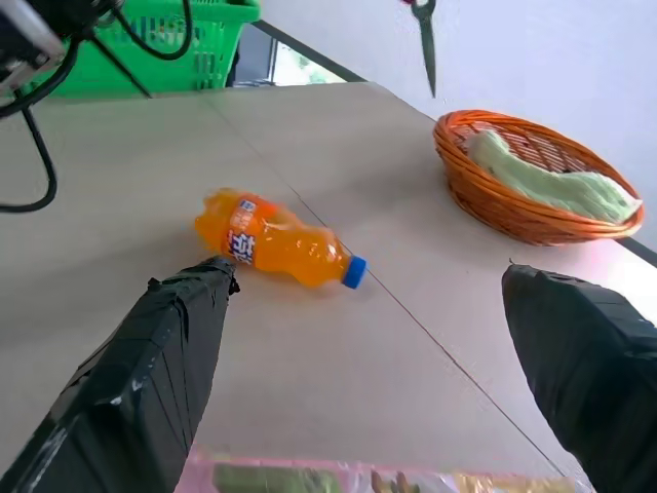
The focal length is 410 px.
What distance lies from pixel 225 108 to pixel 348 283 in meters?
0.39

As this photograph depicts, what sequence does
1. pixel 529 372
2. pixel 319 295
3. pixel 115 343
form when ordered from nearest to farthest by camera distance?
pixel 115 343 → pixel 529 372 → pixel 319 295

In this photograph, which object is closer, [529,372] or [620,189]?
[529,372]

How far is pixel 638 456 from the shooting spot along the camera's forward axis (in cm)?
6.0

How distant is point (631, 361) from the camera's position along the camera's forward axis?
0.06m

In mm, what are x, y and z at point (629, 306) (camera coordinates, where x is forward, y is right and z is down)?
(71, 54, 10)

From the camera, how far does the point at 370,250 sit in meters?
0.43

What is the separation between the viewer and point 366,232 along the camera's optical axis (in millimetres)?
452

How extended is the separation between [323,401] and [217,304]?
0.23 m

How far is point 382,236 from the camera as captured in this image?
17.84 inches

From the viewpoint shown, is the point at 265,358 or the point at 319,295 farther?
the point at 319,295

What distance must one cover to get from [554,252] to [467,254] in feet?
0.43

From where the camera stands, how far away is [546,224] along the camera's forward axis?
0.47 m

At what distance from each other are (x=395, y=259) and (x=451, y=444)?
0.19 m

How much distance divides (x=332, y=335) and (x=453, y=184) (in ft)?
0.99

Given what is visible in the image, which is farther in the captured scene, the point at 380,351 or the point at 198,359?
the point at 380,351

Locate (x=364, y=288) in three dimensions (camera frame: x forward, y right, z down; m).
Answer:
(0.388, 0.039, 0.038)

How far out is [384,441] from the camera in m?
0.28

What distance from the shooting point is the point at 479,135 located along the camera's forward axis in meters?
0.56

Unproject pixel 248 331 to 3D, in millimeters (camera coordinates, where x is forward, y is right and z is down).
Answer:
(323, -60, 66)

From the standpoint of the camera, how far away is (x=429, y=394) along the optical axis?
0.32 metres

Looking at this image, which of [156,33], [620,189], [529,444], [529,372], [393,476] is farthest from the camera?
[156,33]

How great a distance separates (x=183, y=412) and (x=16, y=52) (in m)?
0.23
